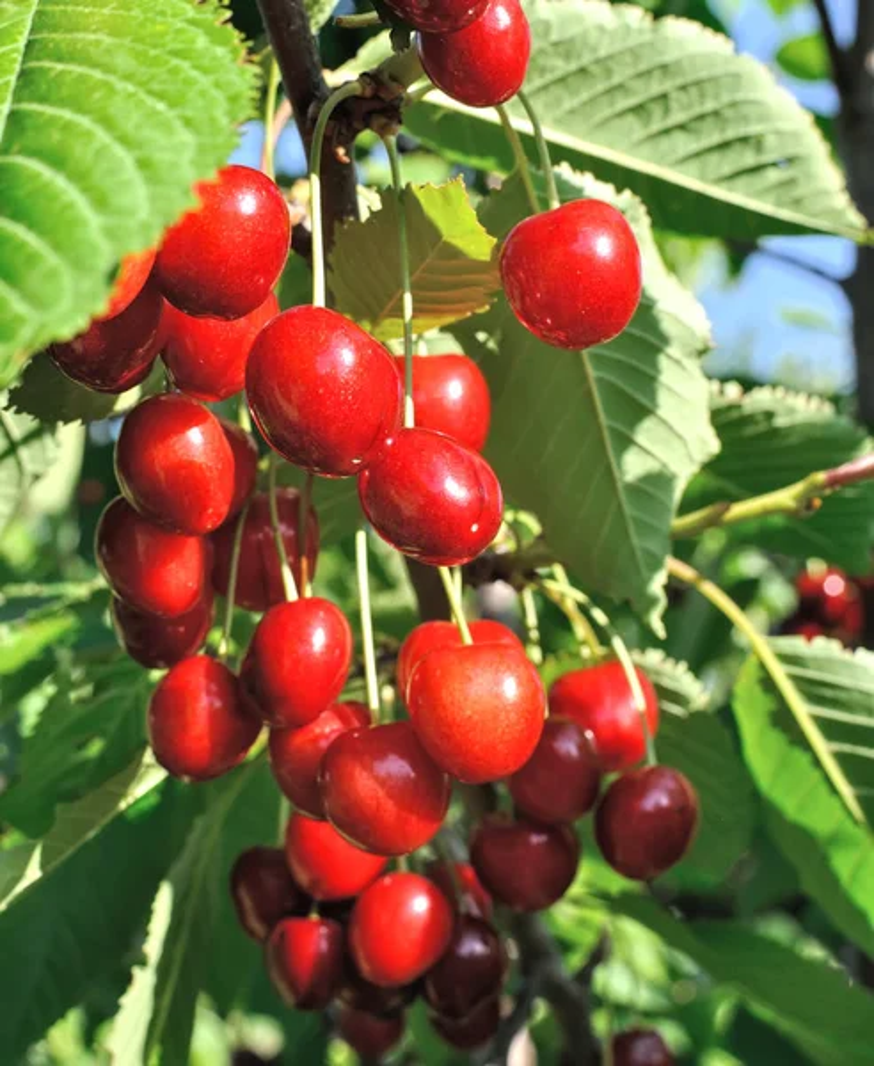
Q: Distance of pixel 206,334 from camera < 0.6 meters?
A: Yes
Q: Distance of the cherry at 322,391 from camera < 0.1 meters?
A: No
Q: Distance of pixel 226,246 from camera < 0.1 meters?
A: No
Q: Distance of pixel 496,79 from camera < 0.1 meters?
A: No
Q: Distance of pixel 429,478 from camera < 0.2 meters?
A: No
